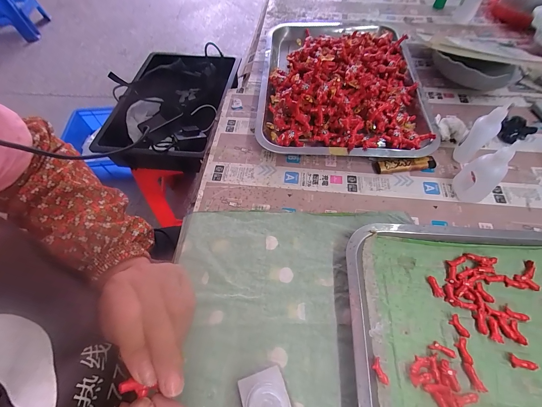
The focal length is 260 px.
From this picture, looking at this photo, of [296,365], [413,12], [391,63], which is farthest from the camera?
[413,12]

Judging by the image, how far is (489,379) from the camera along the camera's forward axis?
0.241 m

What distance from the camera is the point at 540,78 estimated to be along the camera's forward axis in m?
0.424

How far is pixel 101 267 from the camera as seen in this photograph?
0.282 metres

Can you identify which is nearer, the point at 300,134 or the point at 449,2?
the point at 300,134

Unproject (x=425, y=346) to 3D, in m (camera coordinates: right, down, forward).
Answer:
(0.153, 0.141, 0.257)

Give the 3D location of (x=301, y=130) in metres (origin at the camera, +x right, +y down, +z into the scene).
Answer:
(0.046, -0.110, 0.388)

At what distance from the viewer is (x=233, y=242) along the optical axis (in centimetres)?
32.0

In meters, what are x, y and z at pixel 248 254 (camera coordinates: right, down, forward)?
(-0.027, 0.061, 0.312)

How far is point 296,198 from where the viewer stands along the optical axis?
0.350 m

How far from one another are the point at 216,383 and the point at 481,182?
0.366m

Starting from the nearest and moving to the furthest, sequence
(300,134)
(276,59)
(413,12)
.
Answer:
(300,134) < (276,59) < (413,12)

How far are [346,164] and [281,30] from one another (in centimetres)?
35.5

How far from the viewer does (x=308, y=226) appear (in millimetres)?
328

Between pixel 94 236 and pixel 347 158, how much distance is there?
0.335 meters

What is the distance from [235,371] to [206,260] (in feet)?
0.389

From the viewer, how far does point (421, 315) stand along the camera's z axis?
0.270m

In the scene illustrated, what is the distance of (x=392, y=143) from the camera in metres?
0.368

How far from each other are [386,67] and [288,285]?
387mm

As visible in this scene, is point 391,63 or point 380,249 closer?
point 380,249

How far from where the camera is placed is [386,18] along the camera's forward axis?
57.3 centimetres

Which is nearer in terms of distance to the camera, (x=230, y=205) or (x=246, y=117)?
(x=230, y=205)

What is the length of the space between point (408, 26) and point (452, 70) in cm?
25.1
